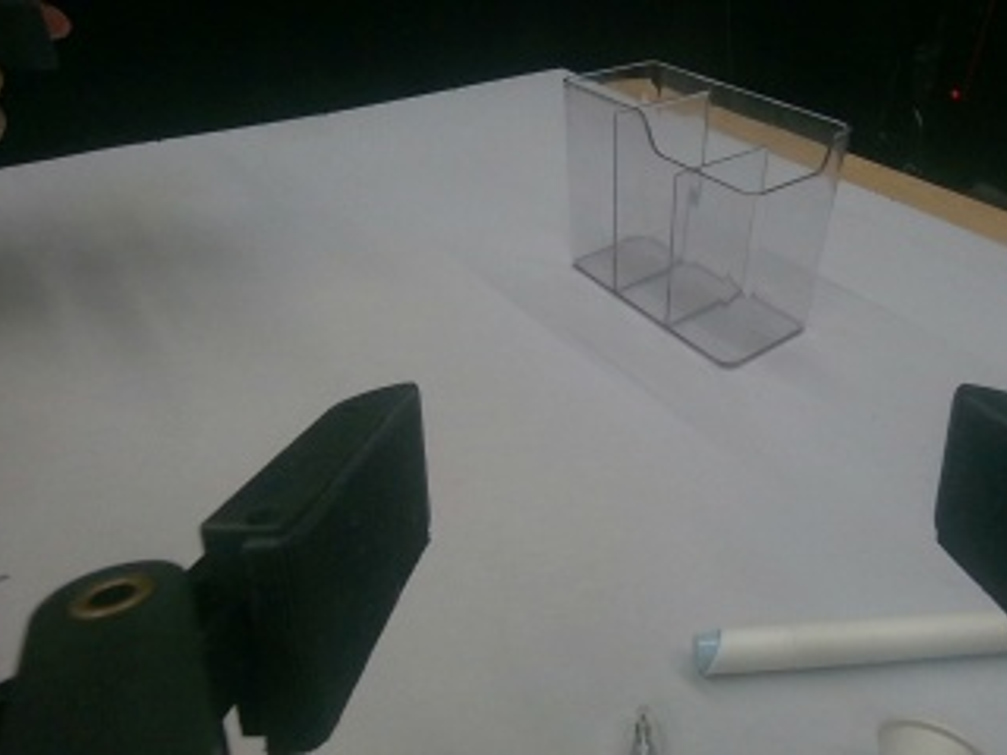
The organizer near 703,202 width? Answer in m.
Around 0.129 m across.

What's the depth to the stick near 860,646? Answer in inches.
About 7.9 in.

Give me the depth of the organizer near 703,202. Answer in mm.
Somewhere near 278 mm.

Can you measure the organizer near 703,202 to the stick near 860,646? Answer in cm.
Straight line: 17.3 cm.

